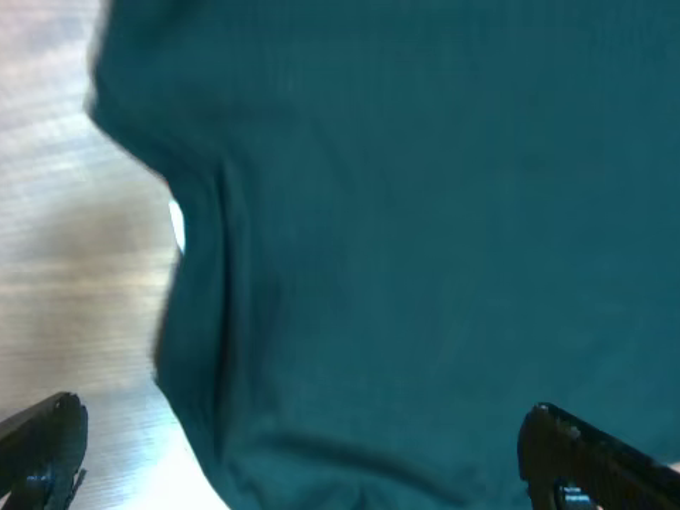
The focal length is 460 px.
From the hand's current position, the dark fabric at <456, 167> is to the right.
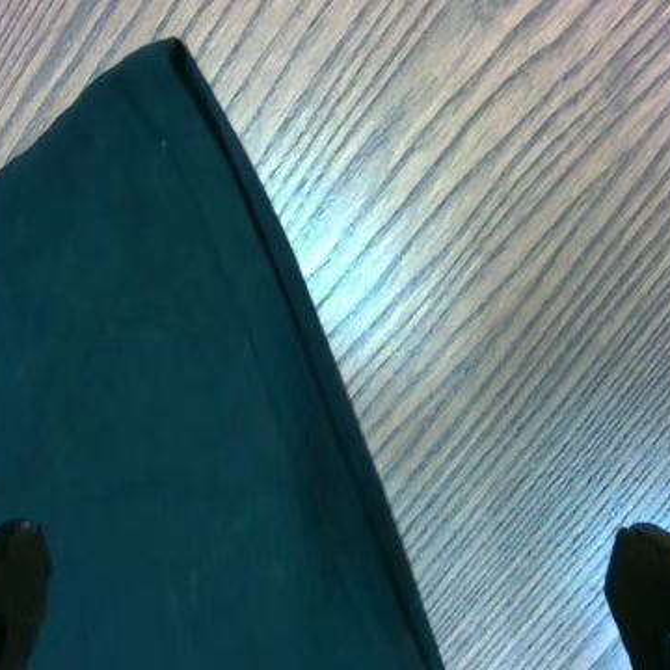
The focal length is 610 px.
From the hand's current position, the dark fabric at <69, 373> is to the left.
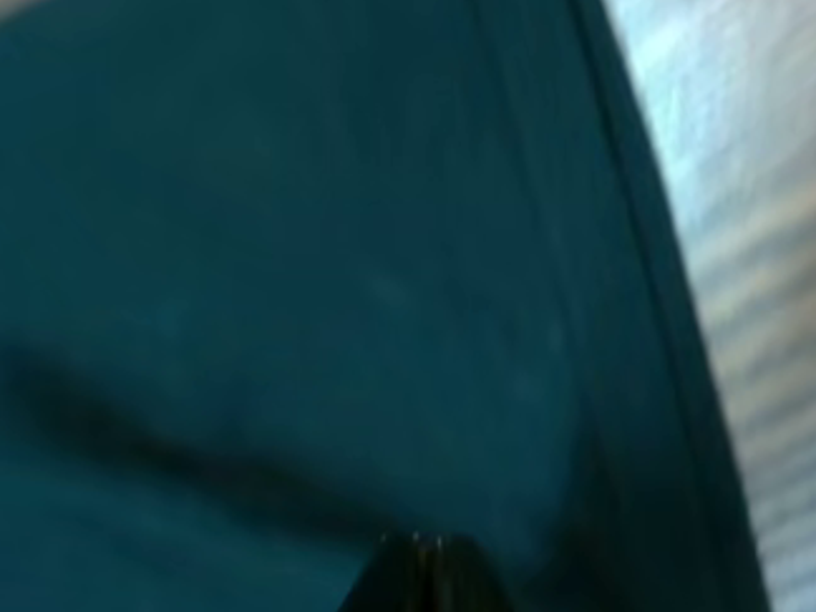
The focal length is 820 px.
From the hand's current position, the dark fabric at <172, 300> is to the left.
